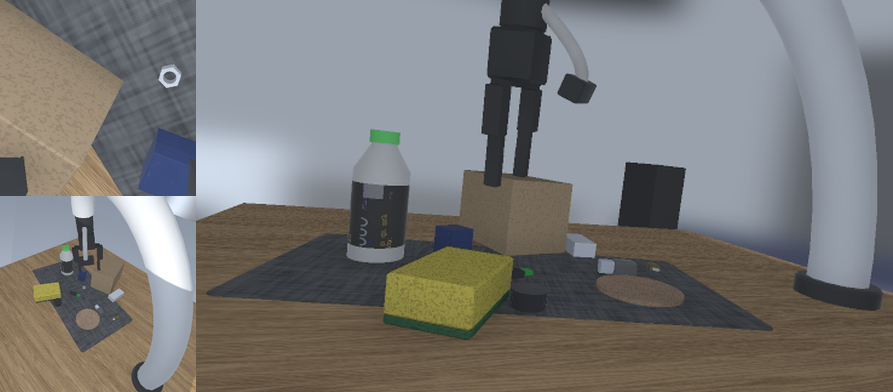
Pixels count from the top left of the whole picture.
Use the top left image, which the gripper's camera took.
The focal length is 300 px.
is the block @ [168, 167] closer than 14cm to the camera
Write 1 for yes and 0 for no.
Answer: 0
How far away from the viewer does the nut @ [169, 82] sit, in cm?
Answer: Approx. 19.3cm
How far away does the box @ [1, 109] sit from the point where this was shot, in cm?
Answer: Approx. 12.4cm
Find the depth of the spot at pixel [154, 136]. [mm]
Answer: Approx. 217mm
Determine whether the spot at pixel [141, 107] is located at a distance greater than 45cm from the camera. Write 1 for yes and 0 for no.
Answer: 0
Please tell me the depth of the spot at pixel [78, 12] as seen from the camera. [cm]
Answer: Approx. 19.4cm
